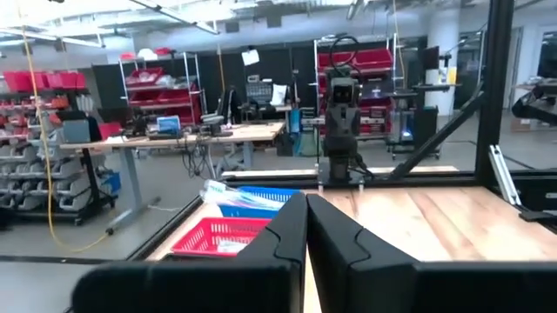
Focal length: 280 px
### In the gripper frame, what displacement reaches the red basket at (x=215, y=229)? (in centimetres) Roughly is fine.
The gripper should go 13 centimetres to the left, 24 centimetres down and 35 centimetres forward.

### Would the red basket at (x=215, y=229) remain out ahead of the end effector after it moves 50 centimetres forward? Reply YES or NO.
NO.

